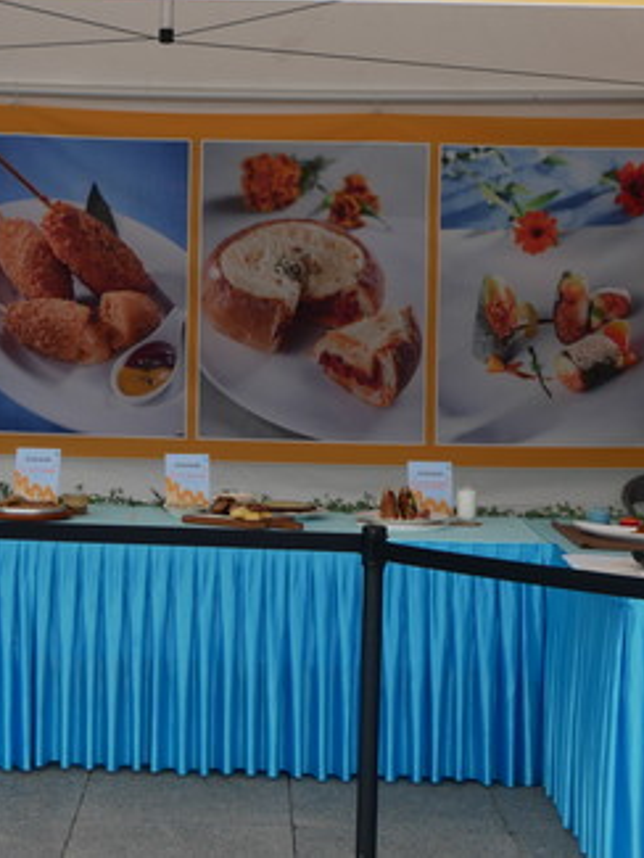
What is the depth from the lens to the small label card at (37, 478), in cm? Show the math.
Edge pixels: (36, 447), (36, 502)
True span across the view ≈ 18.8 cm
Span in the image = 502 − 447 = 55 px
Focal length ≈ 1830 px
Depth = focal length × true span ÷ span in the image = 1830 × 18.8 ÷ 55 = 625.5 cm
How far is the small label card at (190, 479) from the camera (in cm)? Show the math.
Edge pixels: (186, 453), (186, 511)
True span across the view ≈ 19.8 cm
Span in the image = 511 − 453 = 58 px
Depth = focal length × true span ÷ span in the image = 1830 × 19.8 ÷ 58 = 624.7 cm
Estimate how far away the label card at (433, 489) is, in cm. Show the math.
Edge pixels: (432, 461), (432, 517)
True span across the view ≈ 19.2 cm
Span in the image = 517 − 461 = 56 px
Depth = focal length × true span ÷ span in the image = 1830 × 19.2 ÷ 56 = 627.4 cm
